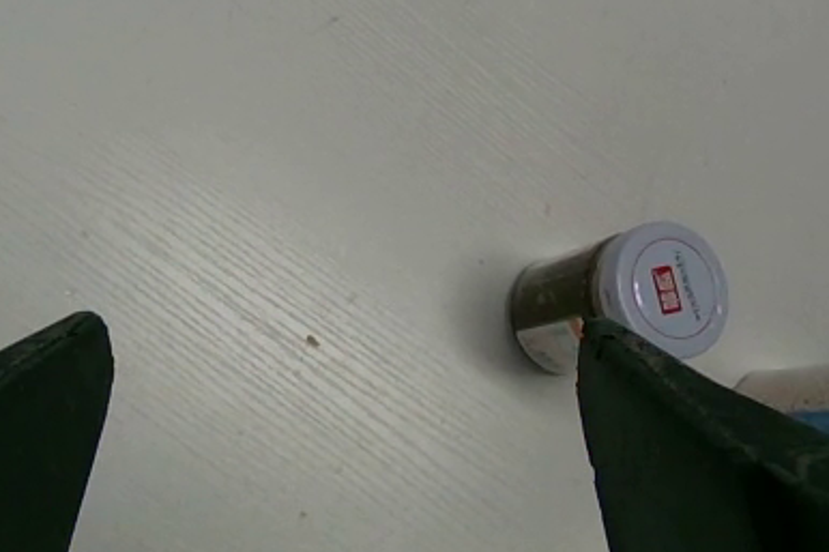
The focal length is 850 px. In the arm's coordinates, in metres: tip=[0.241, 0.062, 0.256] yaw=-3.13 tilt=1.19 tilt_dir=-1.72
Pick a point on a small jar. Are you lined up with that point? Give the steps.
Small jar: pixel (651, 276)
Spot straight below the gripper: (153, 416)
Error right in the image ≈ 0.193 m
Error up in the image ≈ 0.059 m
Image right, in the arm's axes = (cos(yaw), sin(yaw)) = (cos(-3.13), sin(-3.13)) = (-1.000, -0.012)
Image up, in the arm's axes = (-sin(yaw), cos(yaw)) = (0.012, -1.000)
Move = error right × image right + error up × image up = 0.193 × (-1.000, -0.012) + 0.059 × (0.012, -1.000) = (-0.192, -0.061) m
Goal = tip + move = (0.241, 0.062) + (-0.192, -0.061) = (0.049, 0.001) m
Distance to move = √((-0.192)² + (-0.061)²) = 0.201 m
Lined up (within 0.02 m)? 0.201 ≥ 0.02, so no
